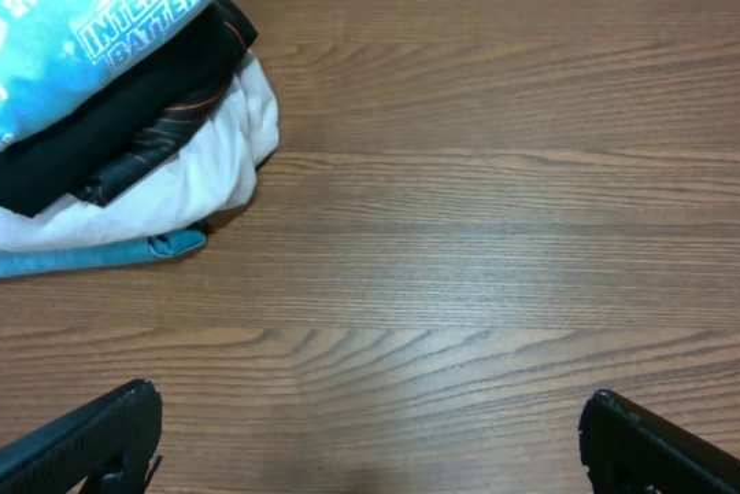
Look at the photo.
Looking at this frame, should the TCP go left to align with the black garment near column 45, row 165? Yep
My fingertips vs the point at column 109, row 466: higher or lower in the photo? In the photo, the fingertips appear higher than the point at column 109, row 466.
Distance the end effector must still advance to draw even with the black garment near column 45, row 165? 8.3 inches or so.
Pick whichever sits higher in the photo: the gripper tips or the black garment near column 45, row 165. The black garment near column 45, row 165 is higher in the photo.
